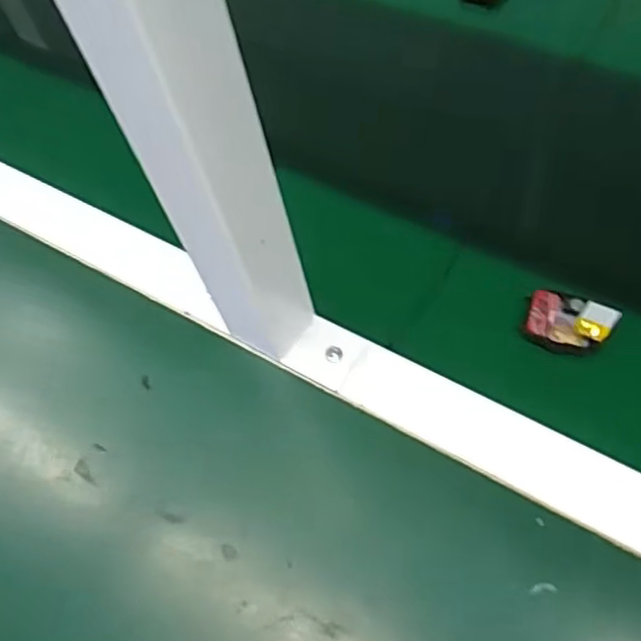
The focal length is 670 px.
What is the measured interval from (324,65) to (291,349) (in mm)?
386

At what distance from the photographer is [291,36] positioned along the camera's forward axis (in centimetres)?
66.8

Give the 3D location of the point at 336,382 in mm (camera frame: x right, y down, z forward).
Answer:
(10, 37, 398)

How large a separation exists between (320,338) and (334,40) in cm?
38.4

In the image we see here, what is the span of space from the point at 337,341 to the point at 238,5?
1.375 ft

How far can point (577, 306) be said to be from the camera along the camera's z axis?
394mm

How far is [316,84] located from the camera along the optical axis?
27.22 inches

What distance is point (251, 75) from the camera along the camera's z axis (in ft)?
2.28

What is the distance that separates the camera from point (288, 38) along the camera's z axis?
66.9 cm

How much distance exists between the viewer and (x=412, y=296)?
0.43 m

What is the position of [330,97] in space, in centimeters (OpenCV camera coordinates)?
(1.1, -23.3, 69.8)

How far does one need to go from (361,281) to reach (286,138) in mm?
344

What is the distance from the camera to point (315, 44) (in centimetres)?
66.8

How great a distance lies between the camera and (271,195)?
0.32 metres

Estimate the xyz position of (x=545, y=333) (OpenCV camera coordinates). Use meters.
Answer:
(0.135, 0.008, 0.392)

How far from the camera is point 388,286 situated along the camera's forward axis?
0.43 m
